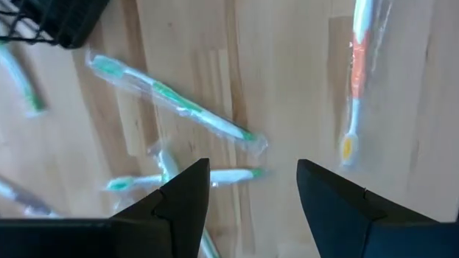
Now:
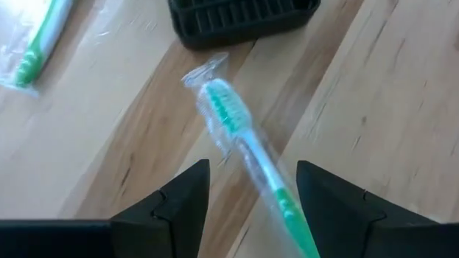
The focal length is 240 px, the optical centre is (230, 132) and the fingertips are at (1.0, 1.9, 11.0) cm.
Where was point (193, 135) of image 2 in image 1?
[109, 90]
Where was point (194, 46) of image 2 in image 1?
[75, 49]
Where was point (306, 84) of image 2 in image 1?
[135, 27]
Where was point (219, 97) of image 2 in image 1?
[102, 65]
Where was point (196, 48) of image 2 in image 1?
[77, 48]
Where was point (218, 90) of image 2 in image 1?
[99, 62]
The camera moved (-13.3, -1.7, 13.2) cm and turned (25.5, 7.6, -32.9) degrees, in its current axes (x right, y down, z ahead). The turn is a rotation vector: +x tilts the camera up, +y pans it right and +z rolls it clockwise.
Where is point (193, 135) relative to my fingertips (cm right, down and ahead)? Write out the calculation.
Same point in image 1: (109, 90)
Lens distortion: small
Without the rotation = (109, 90) rotated by (-25.5, -7.6, 32.9) degrees = (88, 122)
Shift in x = 88 − 193 = -105 px
Pixels from centre = 88 − 230 = -142 px
Depth = (focal length × move right − pixels from centre × move ahead) / shift = (240 × (-13.3) − (-142) × 13.2) / (-105) = (-3192 − (-1874.4)) / (-105) = -1317.6 / (-105) = 12.5 cm
Right of the camera = (x − centre x) × depth / focal length = (193 − 230) × 12.5 / 240 = -1.9 cm
Down from the camera = (y − centre y) × depth / focal length = (135 − 132) × 12.5 / 240 = 0.2 cm
Offset = (right, down, depth) − fingertips = (-1.9, 0.2, 12.5) − (1.0, 1.9, 11.0) = (-2.9, -1.7, 1.5) cm
Would the fingertips close on that exact spot? no
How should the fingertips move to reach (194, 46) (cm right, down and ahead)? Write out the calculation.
Same point in image 1: (75, 49)
Lens distortion: small
Without the rotation = (75, 49) rotated by (-25.5, -7.6, 32.9) degrees = (91, 76)
Shift in x = 91 − 194 = -103 px
Pixels from centre = 91 − 230 = -139 px
Depth = (focal length × move right − pixels from centre × move ahead) / shift = (240 × (-13.3) − (-139) × 13.2) / (-103) = (-3192 − (-1834.8)) / (-103) = -1357.2 / (-103) = 13.2 cm
Right of the camera = (x − centre x) × depth / focal length = (194 − 230) × 13.2 / 240 = -2.0 cm
Down from the camera = (y − centre y) × depth / focal length = (46 − 132) × 13.2 / 240 = -4.7 cm
Offset = (right, down, depth) − fingertips = (-2.0, -4.7, 13.2) − (1.0, 1.9, 11.0) = (-3.0, -6.6, 2.2) cm
Would the fingertips close on that exact spot? no
